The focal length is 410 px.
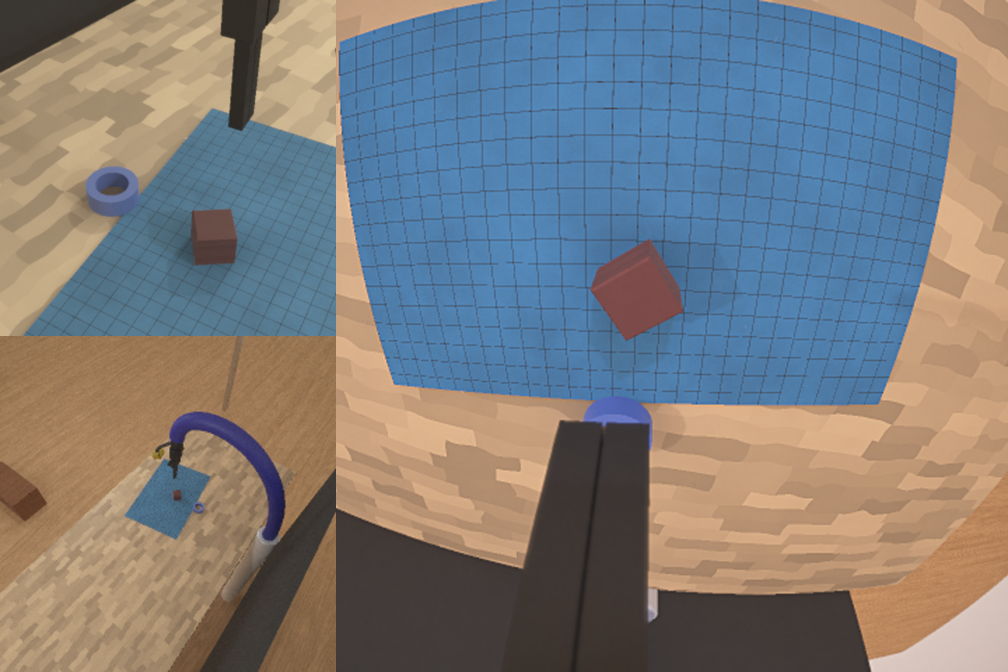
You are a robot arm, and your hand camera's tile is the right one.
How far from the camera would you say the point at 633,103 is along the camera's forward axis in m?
0.19

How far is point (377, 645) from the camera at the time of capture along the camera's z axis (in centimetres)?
32.7

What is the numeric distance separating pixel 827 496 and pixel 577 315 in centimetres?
28.3

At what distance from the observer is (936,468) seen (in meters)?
0.34

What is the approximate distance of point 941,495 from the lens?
371 mm

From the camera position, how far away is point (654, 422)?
0.29m

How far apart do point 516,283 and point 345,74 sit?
7.21 inches

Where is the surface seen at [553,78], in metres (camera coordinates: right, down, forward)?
(-0.059, -0.134, 0.178)

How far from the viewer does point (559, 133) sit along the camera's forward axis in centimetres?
19.3

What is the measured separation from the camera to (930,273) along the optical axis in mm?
242

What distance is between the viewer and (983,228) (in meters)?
0.23

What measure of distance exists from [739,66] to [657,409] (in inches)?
8.85

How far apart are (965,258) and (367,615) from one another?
2.528ft

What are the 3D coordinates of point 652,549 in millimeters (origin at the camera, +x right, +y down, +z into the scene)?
(-17, 218, 379)

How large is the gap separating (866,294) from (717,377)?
0.11m

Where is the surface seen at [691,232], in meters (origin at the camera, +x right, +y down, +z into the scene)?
(0.011, -0.057, 0.224)

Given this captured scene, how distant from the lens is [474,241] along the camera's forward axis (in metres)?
0.22
